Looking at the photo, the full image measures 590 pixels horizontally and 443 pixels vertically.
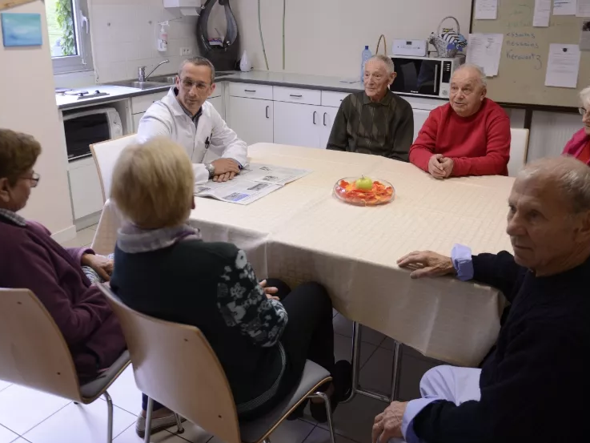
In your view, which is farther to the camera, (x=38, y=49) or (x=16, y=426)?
(x=38, y=49)

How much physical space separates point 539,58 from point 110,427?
3.83 m

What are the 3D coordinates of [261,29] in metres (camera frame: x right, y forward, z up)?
(-0.33, 5.74, 1.91)

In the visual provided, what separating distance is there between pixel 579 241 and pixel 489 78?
11.7 feet

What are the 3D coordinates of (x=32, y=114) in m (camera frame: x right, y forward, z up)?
(-1.57, 3.52, 0.64)

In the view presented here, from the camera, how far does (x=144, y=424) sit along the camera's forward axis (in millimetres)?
2133

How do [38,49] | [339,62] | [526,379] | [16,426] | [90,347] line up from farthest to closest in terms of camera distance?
[339,62]
[38,49]
[16,426]
[90,347]
[526,379]

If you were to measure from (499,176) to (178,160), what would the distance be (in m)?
1.77

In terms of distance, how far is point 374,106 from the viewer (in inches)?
132

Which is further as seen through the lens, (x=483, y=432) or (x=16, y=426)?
(x=16, y=426)

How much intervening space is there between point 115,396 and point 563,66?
369 centimetres

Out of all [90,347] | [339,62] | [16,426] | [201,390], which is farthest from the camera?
[339,62]

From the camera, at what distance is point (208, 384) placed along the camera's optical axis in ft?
4.45

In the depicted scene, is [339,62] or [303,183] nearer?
[303,183]

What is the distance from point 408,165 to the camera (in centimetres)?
286

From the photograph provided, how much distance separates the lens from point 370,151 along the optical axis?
11.1ft

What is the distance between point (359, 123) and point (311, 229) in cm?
154

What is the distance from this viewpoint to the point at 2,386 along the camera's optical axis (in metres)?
2.42

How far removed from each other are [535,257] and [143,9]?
4.67 meters

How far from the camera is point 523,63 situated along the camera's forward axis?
4248 millimetres

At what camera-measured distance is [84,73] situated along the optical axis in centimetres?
465

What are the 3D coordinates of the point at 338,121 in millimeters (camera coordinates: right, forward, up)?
(258, 3419, 595)

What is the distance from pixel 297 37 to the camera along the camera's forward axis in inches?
219
